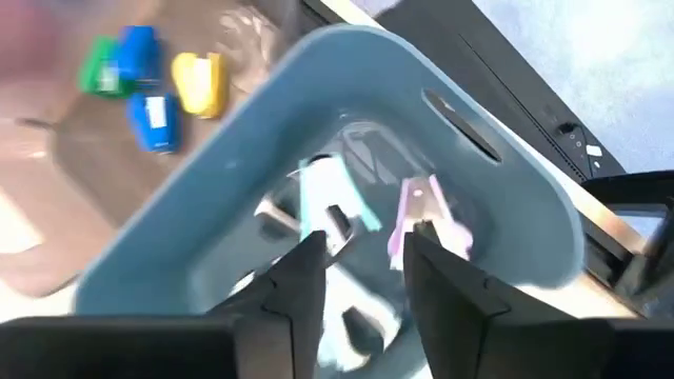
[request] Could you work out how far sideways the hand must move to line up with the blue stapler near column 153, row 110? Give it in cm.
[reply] left: 12.6 cm
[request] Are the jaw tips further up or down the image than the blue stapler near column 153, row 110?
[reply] down
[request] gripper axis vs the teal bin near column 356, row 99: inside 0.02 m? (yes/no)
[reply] no
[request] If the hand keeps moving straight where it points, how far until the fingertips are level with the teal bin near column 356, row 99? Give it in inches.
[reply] about 3.9 in
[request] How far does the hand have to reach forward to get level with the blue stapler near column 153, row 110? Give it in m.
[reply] about 0.124 m
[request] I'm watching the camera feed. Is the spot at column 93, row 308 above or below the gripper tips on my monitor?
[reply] below
